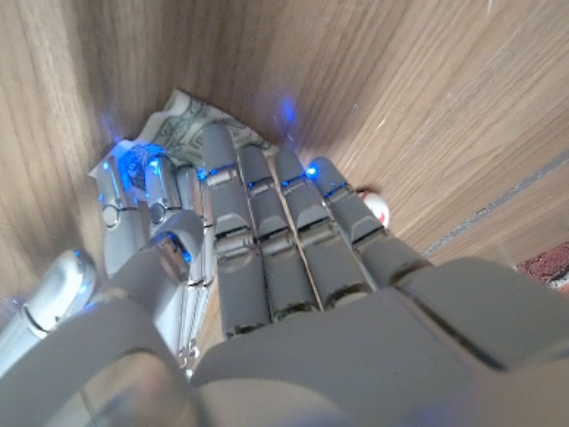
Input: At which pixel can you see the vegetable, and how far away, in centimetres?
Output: I can't find the vegetable in this picture.
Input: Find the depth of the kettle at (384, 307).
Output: I can't find the kettle in this picture.
